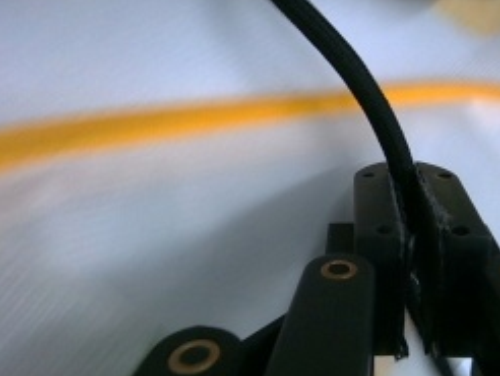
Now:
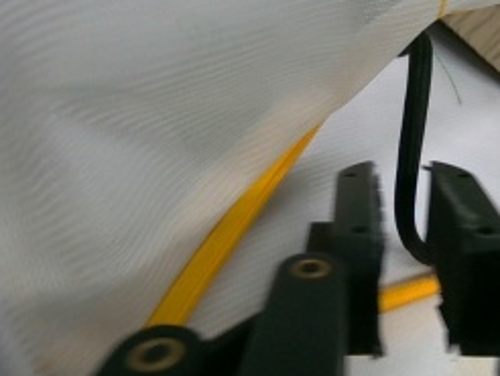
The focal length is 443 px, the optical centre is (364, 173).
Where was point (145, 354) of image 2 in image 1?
on the gripper
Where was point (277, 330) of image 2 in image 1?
on the gripper
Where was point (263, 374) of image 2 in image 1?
on the gripper
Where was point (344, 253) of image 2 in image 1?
on the gripper
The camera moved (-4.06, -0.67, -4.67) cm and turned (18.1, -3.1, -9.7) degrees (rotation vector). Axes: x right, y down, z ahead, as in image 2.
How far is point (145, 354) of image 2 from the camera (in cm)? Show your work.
Match in image 1: it moves with the camera, so can't triangulate
Depth by eye ≈ 5.6 cm
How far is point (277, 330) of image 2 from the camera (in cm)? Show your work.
Match in image 1: it moves with the camera, so can't triangulate
Depth by eye ≈ 5.7 cm
